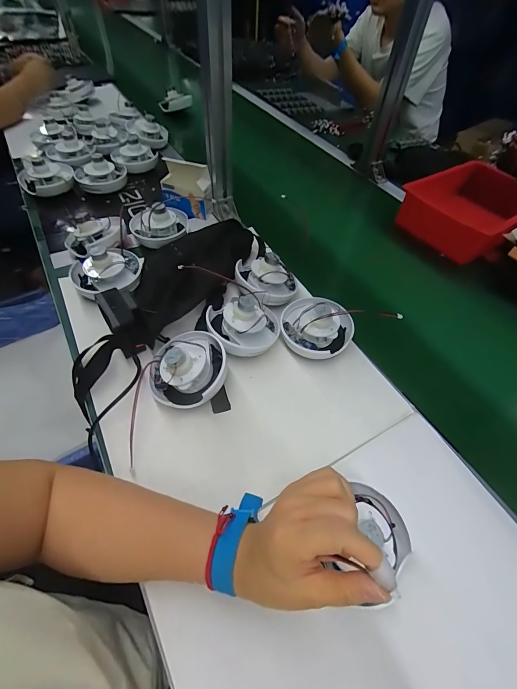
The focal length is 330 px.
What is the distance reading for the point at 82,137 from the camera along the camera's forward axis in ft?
2.674

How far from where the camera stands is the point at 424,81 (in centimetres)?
101.9

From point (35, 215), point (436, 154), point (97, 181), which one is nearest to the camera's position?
point (35, 215)

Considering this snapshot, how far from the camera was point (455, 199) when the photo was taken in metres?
0.787

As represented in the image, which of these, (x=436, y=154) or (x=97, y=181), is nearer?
(x=97, y=181)

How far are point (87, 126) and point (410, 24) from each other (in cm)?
70.3

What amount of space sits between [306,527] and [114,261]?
0.469 m

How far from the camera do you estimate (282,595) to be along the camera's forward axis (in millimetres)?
239

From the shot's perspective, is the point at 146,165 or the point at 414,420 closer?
the point at 414,420

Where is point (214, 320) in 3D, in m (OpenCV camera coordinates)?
(-0.067, -0.036, 0.515)

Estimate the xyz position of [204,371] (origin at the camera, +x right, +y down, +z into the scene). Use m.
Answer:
(-0.070, 0.035, 0.436)

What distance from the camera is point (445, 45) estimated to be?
946 mm

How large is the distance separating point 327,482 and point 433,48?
4.172ft

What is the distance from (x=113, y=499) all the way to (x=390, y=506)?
279mm

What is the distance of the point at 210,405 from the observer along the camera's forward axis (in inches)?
17.43

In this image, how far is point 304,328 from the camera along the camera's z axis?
0.475 m

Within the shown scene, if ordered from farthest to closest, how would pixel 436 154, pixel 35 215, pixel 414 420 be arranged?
1. pixel 436 154
2. pixel 35 215
3. pixel 414 420

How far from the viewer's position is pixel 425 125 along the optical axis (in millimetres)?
1191

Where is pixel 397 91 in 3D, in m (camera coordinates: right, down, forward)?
(0.287, -0.521, 0.670)

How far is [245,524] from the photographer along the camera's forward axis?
0.980 ft

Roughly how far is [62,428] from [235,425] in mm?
475

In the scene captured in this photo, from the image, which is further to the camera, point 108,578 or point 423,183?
point 423,183

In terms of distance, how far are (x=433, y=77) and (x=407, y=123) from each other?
0.152 metres
